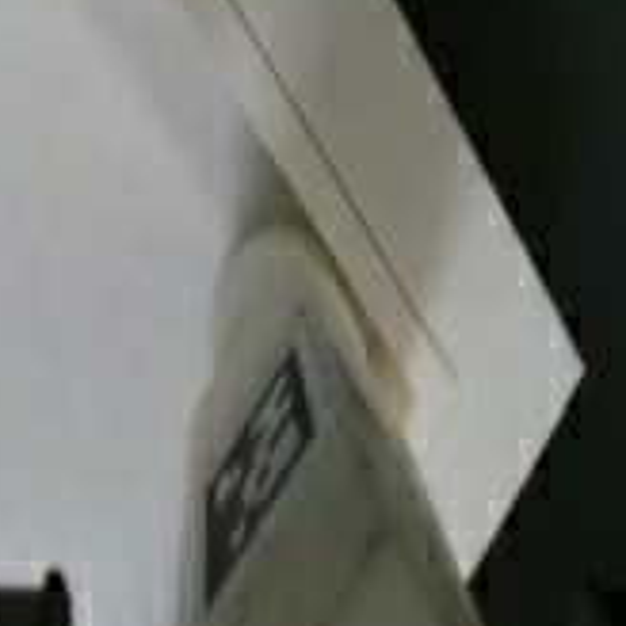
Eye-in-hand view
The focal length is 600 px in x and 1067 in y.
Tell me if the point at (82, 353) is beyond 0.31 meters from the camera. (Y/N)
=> N
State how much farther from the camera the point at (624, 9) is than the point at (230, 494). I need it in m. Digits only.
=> 0.061
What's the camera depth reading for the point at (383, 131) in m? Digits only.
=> 0.117
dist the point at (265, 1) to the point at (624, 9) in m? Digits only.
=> 0.095
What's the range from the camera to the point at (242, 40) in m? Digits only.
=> 0.109
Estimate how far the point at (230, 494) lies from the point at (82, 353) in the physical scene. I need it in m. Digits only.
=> 0.065
